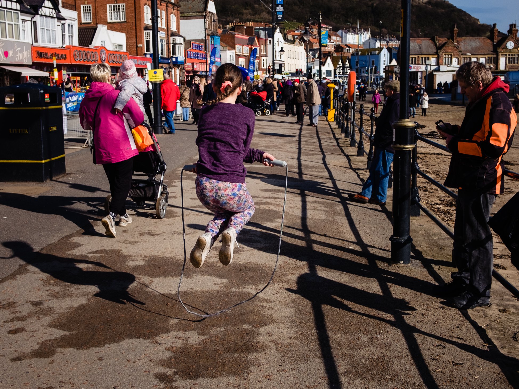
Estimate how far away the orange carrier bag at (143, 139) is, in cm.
638.3
